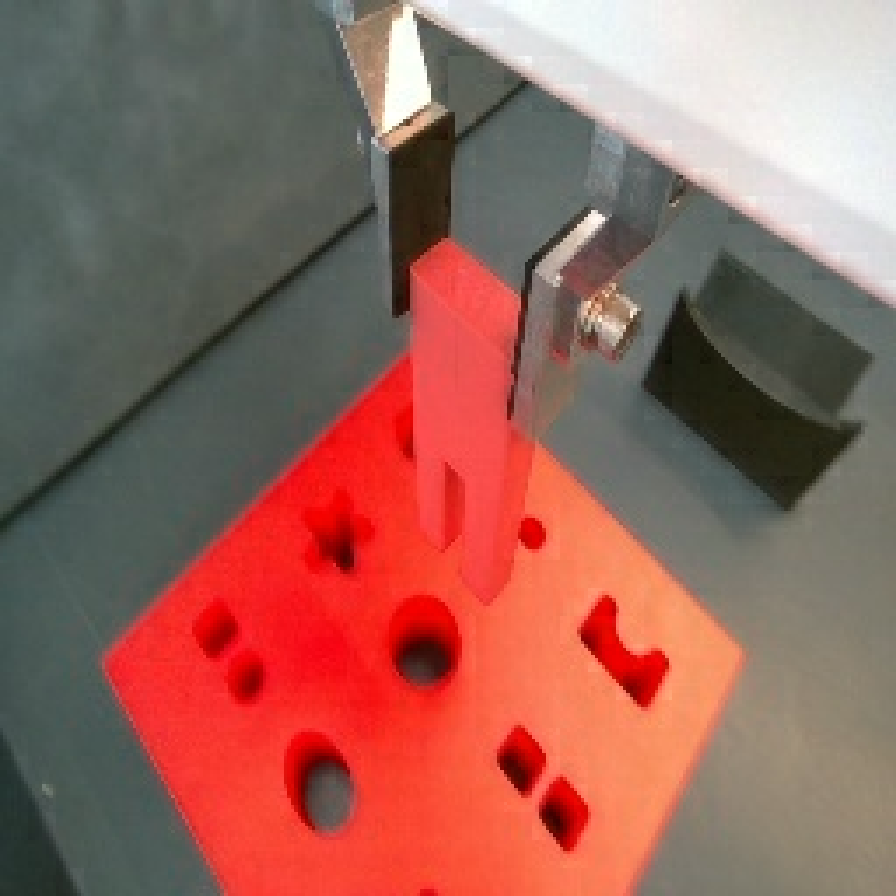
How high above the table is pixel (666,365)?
26 mm
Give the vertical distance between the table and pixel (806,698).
0 mm
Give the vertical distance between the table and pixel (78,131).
103 mm
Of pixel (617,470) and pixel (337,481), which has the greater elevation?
Pixel (337,481)
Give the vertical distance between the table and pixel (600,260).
243 mm
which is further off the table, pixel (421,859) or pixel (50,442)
Pixel (421,859)
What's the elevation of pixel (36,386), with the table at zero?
39 mm
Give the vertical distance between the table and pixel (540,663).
50 mm
